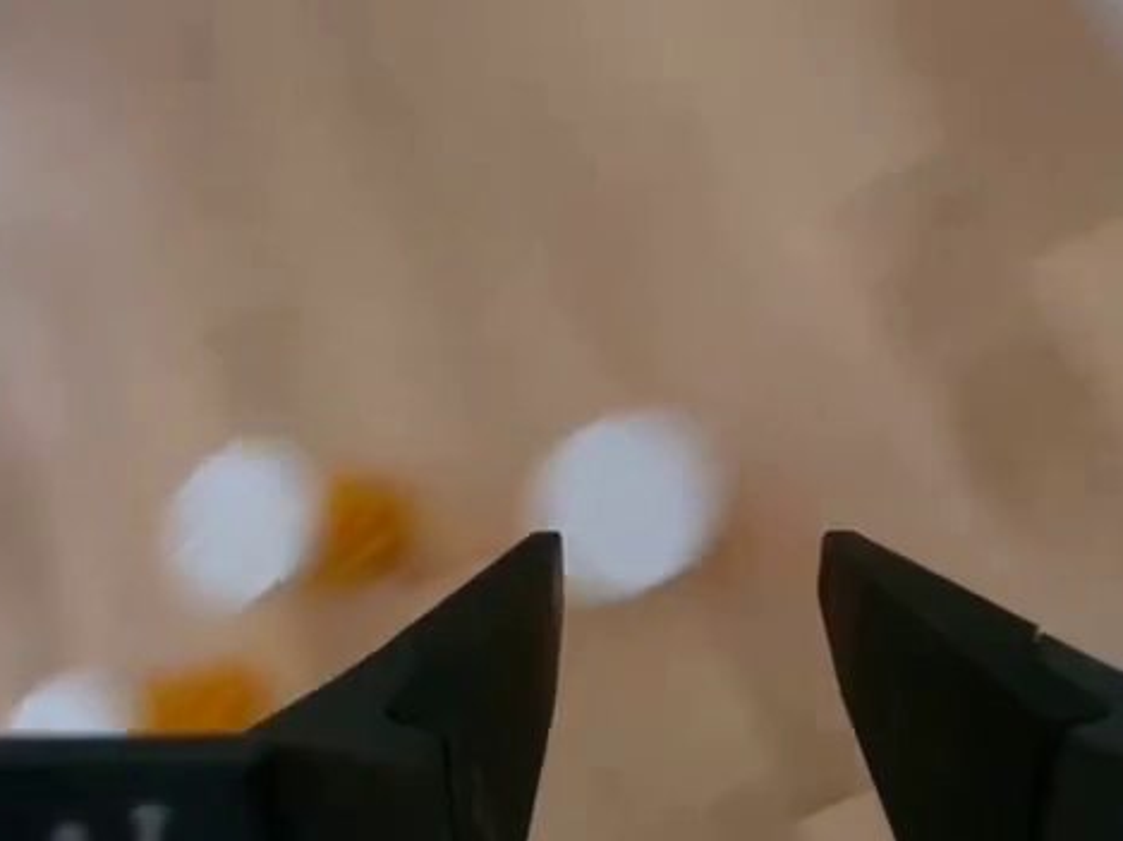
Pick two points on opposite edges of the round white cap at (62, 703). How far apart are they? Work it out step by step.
Actual size ≈ 3.5 cm
Edges: (20, 703), (132, 703)
Size in pixels = 132 − 20 = 112 px
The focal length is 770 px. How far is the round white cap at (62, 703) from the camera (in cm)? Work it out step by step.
Depth = focal length × actual size ÷ size in pixels = 770 × 3.5 ÷ 112 = 24.1 cm
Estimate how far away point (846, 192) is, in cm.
26.0
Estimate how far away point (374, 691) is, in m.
0.061
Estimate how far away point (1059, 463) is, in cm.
23.1
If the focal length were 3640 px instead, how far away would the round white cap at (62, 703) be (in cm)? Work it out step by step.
Depth = focal length × actual size ÷ size in pixels = 3640 × 3.5 ÷ 112 = 113.8 cm
